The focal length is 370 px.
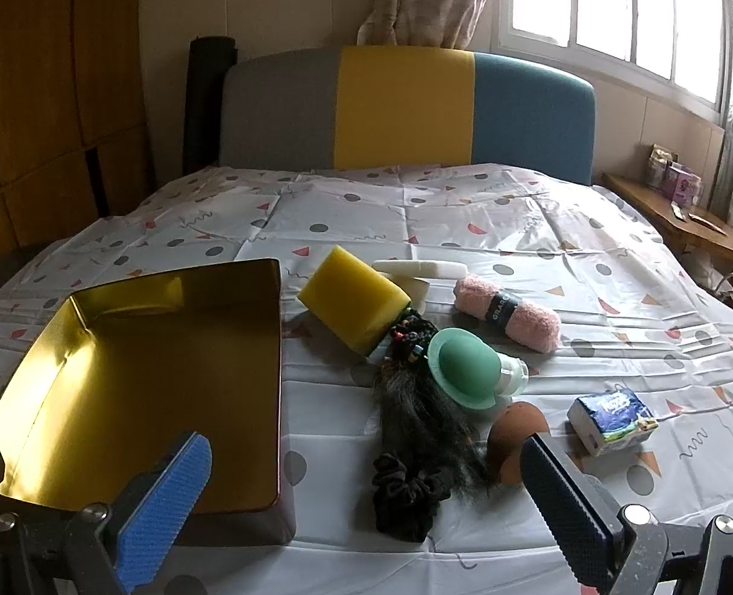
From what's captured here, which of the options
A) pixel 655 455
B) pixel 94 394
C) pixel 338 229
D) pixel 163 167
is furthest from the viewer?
pixel 163 167

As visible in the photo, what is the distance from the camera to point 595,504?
6.3 cm

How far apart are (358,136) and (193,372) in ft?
2.760

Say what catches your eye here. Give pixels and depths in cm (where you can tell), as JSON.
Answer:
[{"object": "empty gold tin tray", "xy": [270, 338], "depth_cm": 35.3}, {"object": "yellow sponge", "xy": [354, 295], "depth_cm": 33.6}, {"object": "pink rolled towel", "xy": [509, 312], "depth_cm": 35.9}, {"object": "wooden side shelf", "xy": [687, 224]}, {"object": "green silicone cup", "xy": [460, 370], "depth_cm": 27.3}, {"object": "patterned white cover", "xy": [548, 242], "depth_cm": 55.0}]

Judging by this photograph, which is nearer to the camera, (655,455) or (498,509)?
(498,509)

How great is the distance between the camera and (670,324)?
39.2 cm

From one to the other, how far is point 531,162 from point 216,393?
3.184ft

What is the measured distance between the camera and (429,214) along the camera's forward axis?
0.656 metres

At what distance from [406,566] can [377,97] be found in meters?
1.030

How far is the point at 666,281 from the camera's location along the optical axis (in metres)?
0.452

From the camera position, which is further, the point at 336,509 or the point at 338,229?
the point at 338,229

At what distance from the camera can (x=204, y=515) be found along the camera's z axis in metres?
0.152

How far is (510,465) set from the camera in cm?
21.4

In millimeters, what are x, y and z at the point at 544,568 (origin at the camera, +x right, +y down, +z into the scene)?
(115, 171, 169)

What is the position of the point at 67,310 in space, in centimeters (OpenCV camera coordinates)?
(-35.1, 0.7, 33.1)

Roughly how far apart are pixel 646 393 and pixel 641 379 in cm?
2.0

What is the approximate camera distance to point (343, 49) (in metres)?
0.899

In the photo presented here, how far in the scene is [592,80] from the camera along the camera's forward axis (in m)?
1.003
